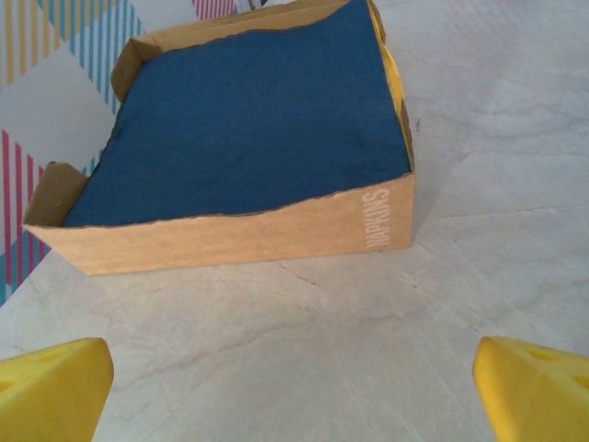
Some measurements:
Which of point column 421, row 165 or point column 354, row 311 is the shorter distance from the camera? Point column 354, row 311
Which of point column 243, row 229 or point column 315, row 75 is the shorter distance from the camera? Point column 243, row 229
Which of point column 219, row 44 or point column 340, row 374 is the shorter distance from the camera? Point column 340, row 374
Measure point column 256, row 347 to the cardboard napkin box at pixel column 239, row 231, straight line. ~5.9 cm
